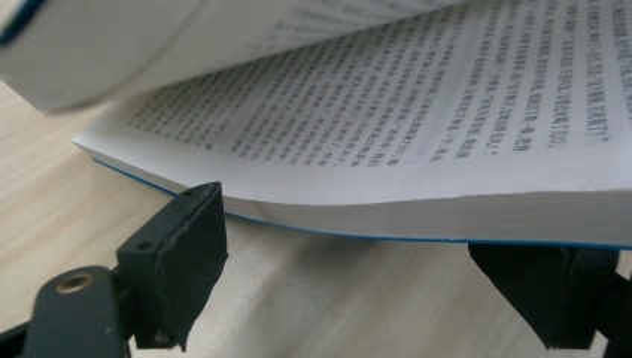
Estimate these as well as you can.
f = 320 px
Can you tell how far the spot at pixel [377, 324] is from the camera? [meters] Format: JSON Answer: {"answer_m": 0.138}
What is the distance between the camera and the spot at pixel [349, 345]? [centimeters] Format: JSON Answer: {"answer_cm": 13.4}
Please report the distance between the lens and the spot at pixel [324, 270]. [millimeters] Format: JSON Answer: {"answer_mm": 149}
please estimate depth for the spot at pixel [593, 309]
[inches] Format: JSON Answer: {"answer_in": 2.6}
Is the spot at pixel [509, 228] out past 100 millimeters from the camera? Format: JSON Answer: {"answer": false}
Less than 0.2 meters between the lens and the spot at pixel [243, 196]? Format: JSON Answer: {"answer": true}
